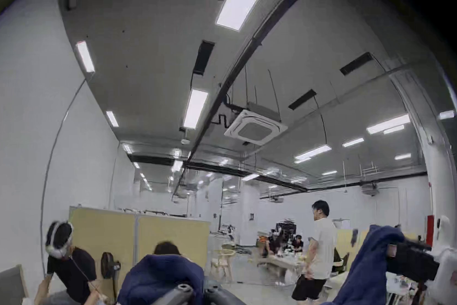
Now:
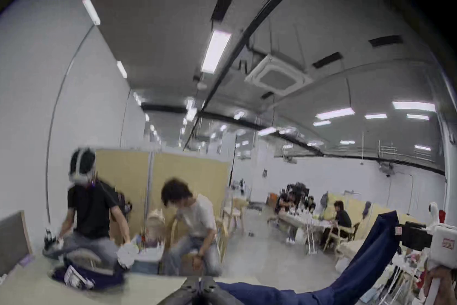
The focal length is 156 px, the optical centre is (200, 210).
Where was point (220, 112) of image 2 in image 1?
[205, 161]
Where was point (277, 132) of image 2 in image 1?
[260, 175]
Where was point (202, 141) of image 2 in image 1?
[190, 189]
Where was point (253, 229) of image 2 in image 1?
[241, 277]
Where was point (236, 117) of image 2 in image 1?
[220, 164]
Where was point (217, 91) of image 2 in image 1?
[202, 141]
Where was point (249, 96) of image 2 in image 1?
[231, 144]
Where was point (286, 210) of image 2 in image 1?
[274, 253]
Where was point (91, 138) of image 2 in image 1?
[82, 193]
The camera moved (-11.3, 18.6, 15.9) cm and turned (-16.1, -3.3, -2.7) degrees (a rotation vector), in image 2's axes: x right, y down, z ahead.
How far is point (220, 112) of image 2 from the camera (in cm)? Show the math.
Same point in image 1: (205, 161)
Lens distortion: too large to triangulate
Depth ≈ 603.0 cm
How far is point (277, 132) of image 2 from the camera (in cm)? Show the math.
Same point in image 1: (260, 175)
Lens distortion: too large to triangulate
Depth ≈ 644.0 cm
